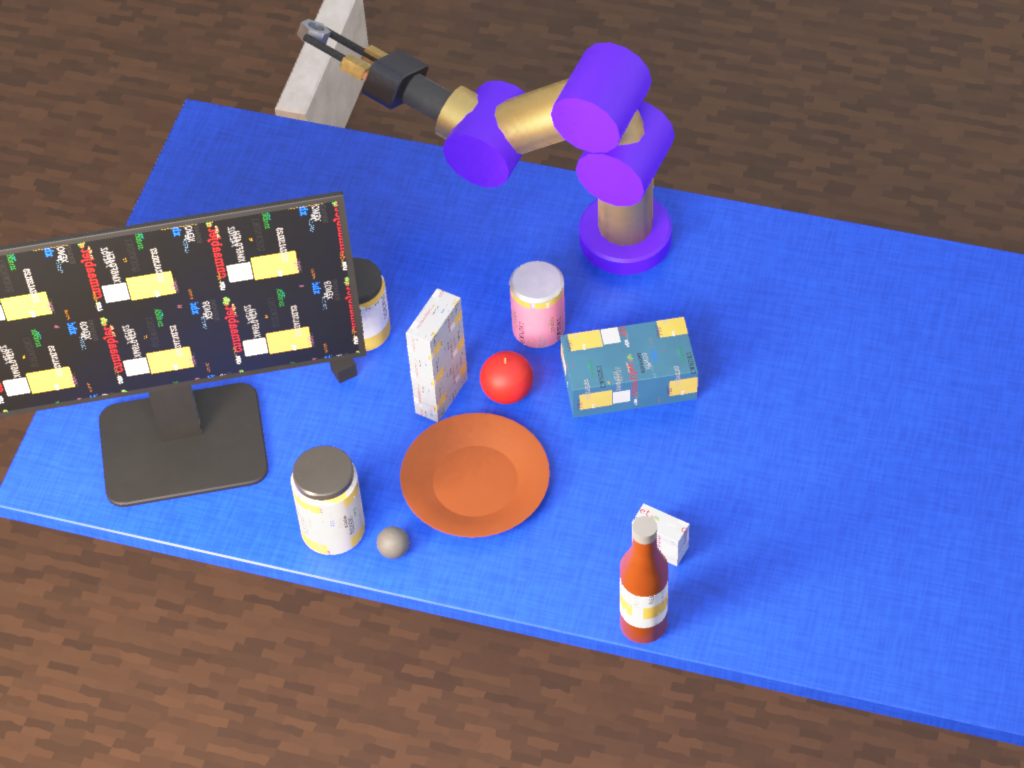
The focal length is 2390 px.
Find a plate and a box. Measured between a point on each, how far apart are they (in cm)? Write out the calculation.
Plate: pixel (474, 475), depth ≈ 320.3 cm
Box: pixel (629, 367), depth ≈ 322.2 cm
Offset across the image ≈ 25.4 cm
Depth offset = 322.2 - 320.3 = 1.9 cm
Total distance = √(offset across the image² + depth offset²) = √(25.4² + 1.9²) = 25.5 cm
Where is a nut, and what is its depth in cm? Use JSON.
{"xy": [313, 30], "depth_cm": 335.7}
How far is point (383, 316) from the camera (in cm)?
329.8
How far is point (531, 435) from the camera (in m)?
3.217
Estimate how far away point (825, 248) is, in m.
3.414
